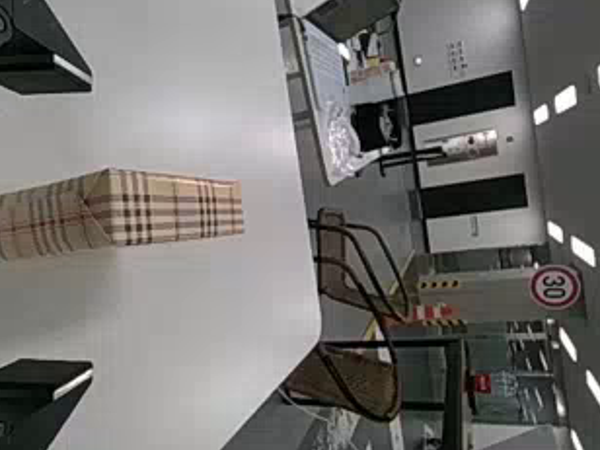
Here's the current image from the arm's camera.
Guess how far the round red-rimmed sign is from the lens. In meters, please.
=> 4.31 metres
What's the range from the camera to pixel (589, 78) in meters?
=> 5.43 metres
